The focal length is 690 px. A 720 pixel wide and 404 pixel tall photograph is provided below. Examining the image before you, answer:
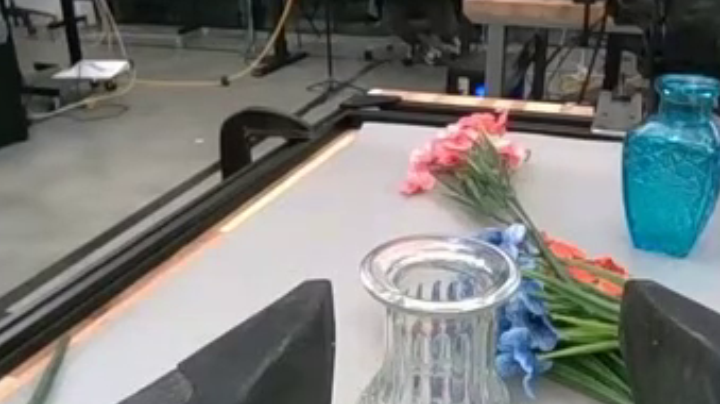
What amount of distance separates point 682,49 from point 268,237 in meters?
0.423

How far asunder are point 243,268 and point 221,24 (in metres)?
4.900

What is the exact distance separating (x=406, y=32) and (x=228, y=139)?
3.979m

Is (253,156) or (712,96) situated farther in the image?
(253,156)

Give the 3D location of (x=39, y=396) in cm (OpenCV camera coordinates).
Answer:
(-17.0, 10.4, 38.0)

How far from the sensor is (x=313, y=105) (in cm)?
400.1

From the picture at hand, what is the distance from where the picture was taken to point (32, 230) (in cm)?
264.2

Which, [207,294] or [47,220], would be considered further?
[47,220]

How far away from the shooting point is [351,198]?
61.8cm

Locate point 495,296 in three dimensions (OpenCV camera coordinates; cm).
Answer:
(4.1, 2.8, 20.2)

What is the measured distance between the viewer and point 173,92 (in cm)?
439.3

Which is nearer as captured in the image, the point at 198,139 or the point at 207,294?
the point at 207,294

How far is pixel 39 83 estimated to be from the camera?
13.059 feet

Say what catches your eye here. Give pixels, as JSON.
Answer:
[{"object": "clear vase", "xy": [440, 381]}]

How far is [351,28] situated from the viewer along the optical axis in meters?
4.835

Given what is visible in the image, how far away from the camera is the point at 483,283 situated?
21.6cm

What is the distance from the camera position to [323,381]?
97 millimetres

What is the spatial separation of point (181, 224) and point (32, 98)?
12.778 ft
